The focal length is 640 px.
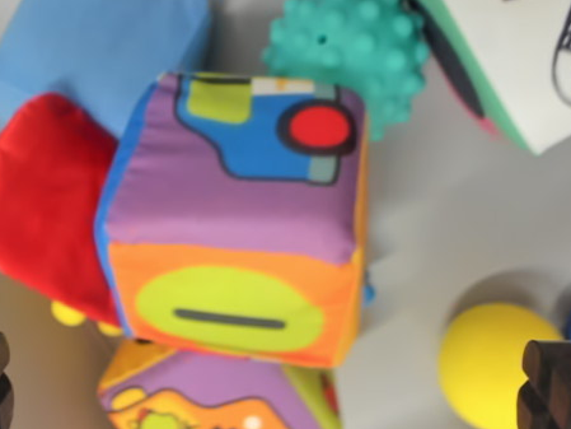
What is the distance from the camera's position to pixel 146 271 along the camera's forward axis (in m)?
0.205

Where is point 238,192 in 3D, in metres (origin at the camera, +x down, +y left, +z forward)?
(-0.007, 0.014, 0.196)

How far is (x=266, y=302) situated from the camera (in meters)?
0.211

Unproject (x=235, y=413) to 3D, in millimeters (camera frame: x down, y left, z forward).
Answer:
(81, 20, 270)

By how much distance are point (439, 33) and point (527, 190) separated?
0.115m

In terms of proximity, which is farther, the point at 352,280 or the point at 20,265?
the point at 20,265

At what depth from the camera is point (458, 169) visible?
0.316 metres

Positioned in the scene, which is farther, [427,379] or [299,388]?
[427,379]

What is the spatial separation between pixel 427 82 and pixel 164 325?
0.165 meters

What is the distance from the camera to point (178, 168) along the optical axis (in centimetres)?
20.4

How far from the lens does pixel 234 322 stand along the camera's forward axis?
0.224m

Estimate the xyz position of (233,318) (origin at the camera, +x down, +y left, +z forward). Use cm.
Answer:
(3.6, 1.8, 22.2)

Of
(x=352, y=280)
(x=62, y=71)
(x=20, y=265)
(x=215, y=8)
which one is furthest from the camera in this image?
(x=215, y=8)

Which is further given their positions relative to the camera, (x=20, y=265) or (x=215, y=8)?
(x=215, y=8)

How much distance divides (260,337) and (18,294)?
12.1cm

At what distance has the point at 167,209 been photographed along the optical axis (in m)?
0.194

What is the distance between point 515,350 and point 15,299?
8.81 inches

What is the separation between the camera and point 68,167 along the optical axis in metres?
0.240

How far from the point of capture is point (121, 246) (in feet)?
0.639

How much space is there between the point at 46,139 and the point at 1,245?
0.138 feet

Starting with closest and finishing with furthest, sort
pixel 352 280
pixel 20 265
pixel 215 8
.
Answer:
pixel 352 280, pixel 20 265, pixel 215 8

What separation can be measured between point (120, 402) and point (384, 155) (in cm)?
16.4

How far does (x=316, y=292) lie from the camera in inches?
7.99
